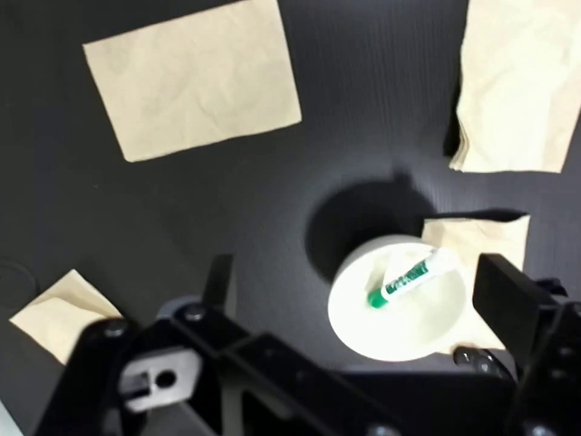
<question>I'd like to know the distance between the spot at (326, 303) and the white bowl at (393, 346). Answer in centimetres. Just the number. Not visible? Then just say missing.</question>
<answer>8.1</answer>
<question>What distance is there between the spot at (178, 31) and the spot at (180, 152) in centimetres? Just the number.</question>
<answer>10.4</answer>
